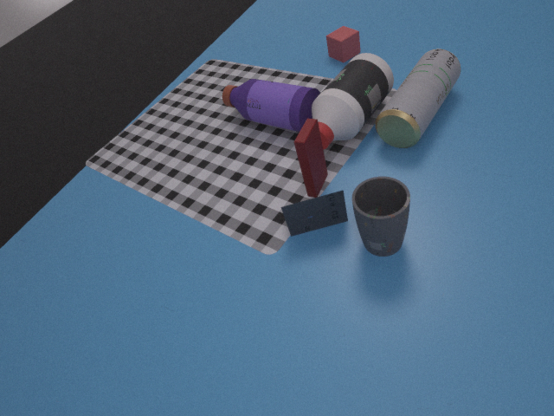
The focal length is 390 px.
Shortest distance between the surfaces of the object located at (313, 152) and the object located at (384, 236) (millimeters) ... 67
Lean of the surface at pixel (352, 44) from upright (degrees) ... 0
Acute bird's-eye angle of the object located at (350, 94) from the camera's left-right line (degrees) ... 54
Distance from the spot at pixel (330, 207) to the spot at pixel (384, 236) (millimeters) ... 68
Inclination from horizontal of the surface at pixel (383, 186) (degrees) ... 89
